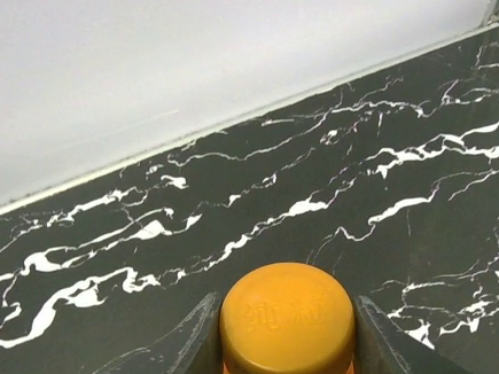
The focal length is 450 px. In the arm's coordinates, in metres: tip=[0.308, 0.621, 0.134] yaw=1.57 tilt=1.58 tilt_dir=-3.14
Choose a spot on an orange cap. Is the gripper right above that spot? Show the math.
Orange cap: pixel (287, 318)
Going straight down, the gripper lands at: (290, 306)
Offset right in the image ≈ 0.000 m
Offset up in the image ≈ -0.016 m
Image right, in the arm's axes = (cos(yaw), sin(yaw)) = (cos(1.57), sin(1.57)) = (0.001, 1.000)
Image up, in the arm's axes = (-sin(yaw), cos(yaw)) = (-1.000, 0.001)
Move = offset right × image right + offset up × image up = 0.000 × (0.001, 1.000) + (-0.016) × (-1.000, 0.001) = (0.016, 0.000) m
Target = tip + move = (0.308, 0.621) + (0.016, 0.000) = (0.324, 0.621) m
Length of the move = √(0.016² + 0.000²) = 0.016 m
Lined up (within 0.02 m)? 0.016 < 0.02, so yes
